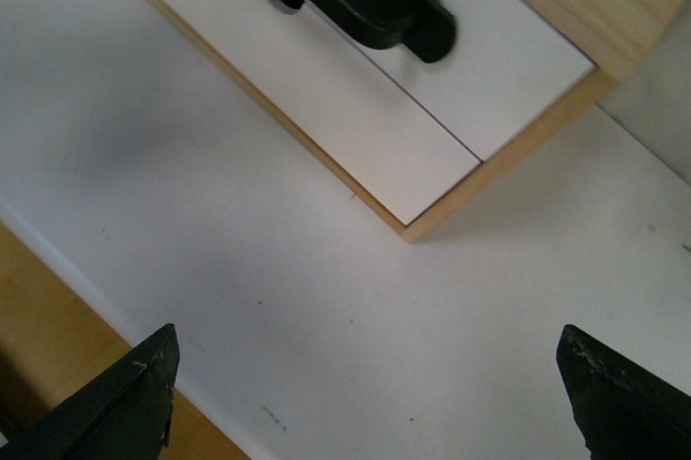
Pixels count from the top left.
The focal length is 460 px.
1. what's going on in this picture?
two dark gripper fingers hover over a scuffed white surface, with a wood-edged unit with white panels and a black handle near the top.
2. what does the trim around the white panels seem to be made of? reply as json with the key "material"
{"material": "wood"}
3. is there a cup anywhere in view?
no, there isn't
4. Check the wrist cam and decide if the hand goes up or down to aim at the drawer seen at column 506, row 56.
Move the hand up.
